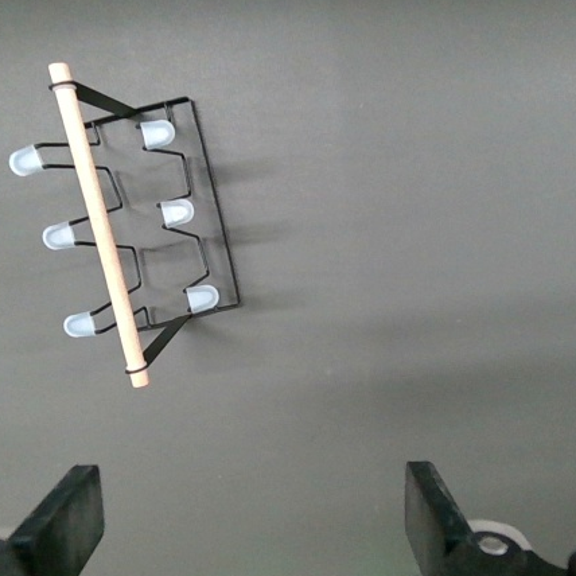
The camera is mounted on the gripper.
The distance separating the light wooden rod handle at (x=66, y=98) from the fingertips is 33.0 cm.
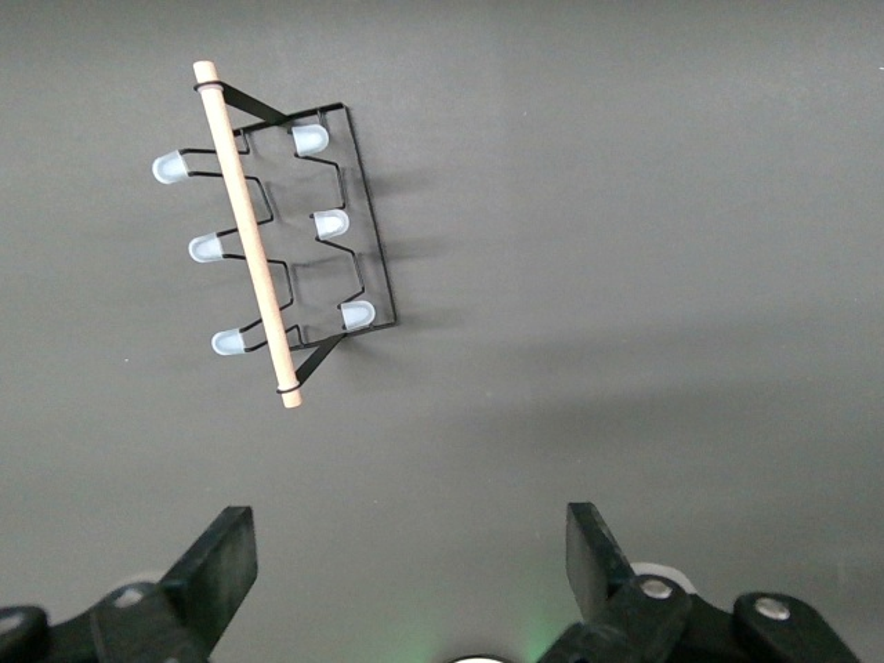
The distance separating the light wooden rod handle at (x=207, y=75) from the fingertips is 33.8 cm.
